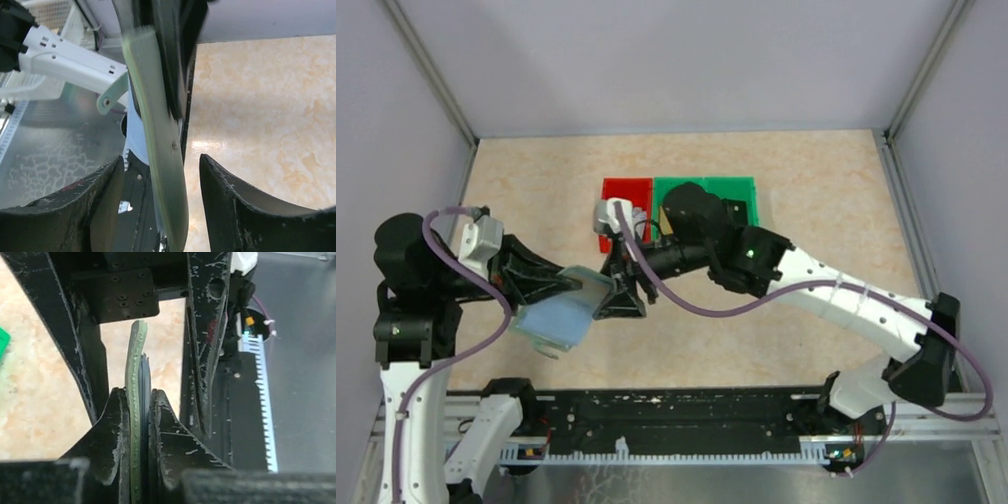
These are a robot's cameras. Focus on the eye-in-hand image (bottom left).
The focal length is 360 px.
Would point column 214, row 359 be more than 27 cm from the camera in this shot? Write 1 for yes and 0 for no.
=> 0
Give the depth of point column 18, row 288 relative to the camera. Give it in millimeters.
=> 704 mm.
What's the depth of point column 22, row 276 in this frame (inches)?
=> 5.8 in.
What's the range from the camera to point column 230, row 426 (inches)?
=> 22.6 in.
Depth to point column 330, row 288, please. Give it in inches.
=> 31.6 in.
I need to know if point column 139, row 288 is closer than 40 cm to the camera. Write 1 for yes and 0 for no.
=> 1
